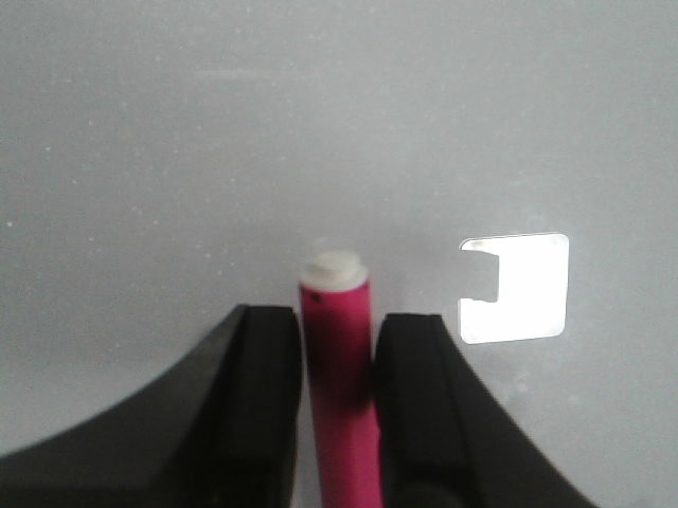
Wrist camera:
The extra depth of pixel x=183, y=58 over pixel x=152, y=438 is 40 millimetres.
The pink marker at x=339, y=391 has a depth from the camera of 110 millimetres.
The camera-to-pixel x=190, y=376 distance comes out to 85 millimetres.
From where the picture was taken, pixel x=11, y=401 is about 123 millimetres away.
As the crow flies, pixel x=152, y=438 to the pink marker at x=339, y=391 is 48 millimetres.
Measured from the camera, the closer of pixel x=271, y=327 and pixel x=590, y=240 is pixel x=271, y=327.
